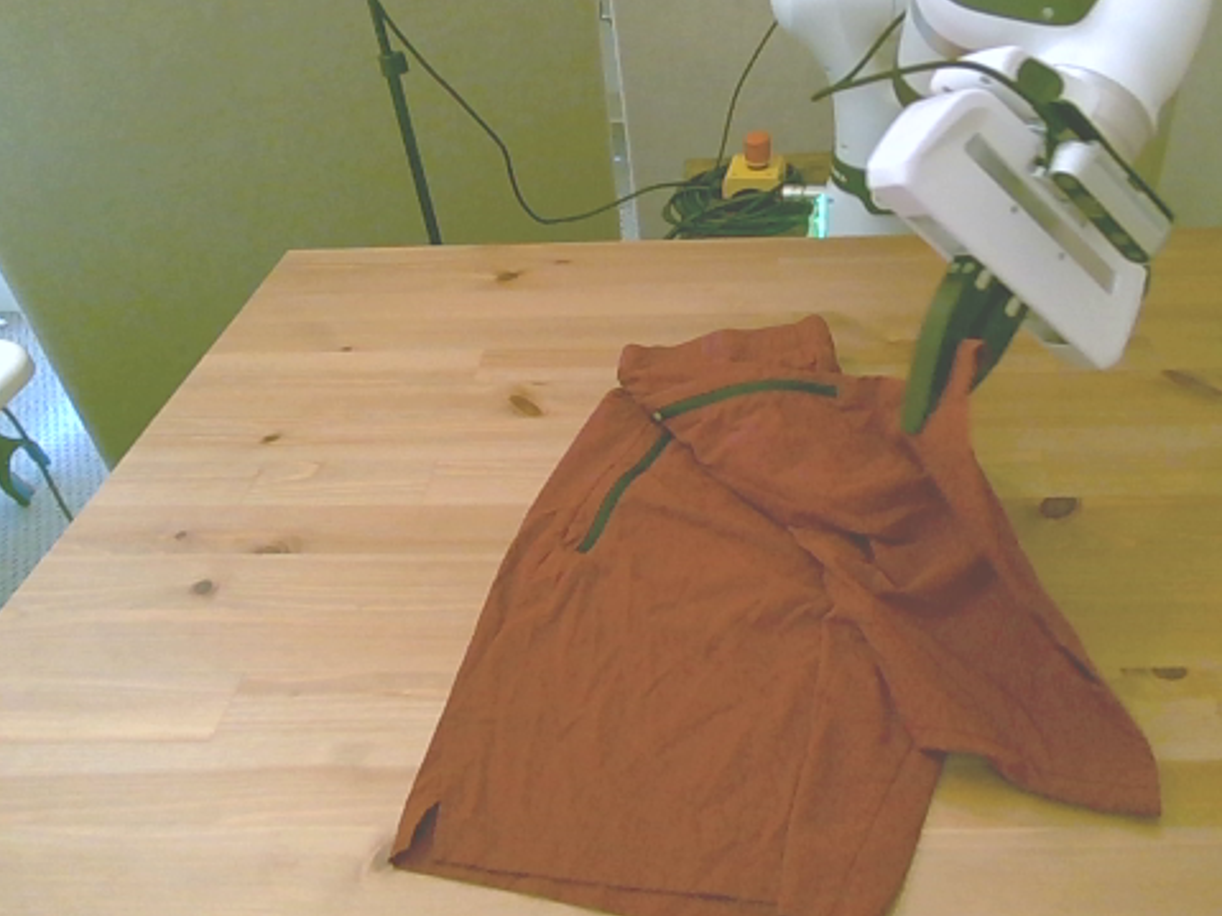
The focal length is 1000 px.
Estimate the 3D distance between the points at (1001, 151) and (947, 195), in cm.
4.6
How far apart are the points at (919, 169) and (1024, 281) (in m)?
0.098
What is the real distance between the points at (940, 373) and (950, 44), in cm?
21.2
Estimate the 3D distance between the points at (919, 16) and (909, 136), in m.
0.123
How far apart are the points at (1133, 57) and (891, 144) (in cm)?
15.6
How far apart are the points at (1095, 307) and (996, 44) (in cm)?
17.0
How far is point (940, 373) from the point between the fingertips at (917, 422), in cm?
3.1
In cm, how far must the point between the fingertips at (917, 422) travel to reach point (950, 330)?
5.5
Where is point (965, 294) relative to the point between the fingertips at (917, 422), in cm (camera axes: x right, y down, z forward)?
2.7, -7.2, -0.1
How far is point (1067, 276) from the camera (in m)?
0.593
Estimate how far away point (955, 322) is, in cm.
56.4
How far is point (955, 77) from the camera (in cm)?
57.4
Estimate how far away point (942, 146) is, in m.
0.545
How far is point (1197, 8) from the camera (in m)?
0.599
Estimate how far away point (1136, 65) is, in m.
0.583
